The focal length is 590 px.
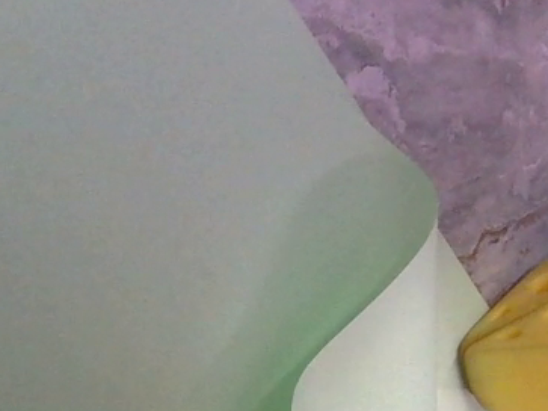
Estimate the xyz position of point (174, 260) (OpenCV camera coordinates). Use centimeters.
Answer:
(-1.7, 0.9, 9.9)

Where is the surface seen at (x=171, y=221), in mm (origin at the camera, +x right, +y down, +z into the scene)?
(-17, 3, 99)

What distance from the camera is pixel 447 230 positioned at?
14.1 centimetres

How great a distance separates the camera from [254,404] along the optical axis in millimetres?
105

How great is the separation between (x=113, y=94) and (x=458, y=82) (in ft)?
0.287

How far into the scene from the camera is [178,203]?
0.100 m

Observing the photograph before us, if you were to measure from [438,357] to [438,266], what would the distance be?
0.021 m

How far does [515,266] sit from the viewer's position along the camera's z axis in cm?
15.7

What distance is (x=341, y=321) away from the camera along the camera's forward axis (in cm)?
11.9

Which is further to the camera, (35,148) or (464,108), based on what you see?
(464,108)

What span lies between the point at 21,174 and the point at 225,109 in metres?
0.037

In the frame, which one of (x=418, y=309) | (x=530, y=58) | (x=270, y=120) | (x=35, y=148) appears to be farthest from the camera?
(x=530, y=58)

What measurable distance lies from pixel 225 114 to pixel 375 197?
0.039 m

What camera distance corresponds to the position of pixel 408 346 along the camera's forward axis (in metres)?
0.131

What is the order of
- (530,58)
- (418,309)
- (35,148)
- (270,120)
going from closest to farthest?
(35,148), (270,120), (418,309), (530,58)

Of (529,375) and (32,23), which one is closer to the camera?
(32,23)

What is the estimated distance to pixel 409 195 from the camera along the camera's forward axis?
134mm

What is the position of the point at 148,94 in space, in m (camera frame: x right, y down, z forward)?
(-0.020, -0.018, 0.099)

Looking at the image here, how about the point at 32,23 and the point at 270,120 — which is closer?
the point at 32,23

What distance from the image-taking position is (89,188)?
0.302ft

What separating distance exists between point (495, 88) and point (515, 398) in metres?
0.079

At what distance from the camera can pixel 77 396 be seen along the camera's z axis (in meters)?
0.088
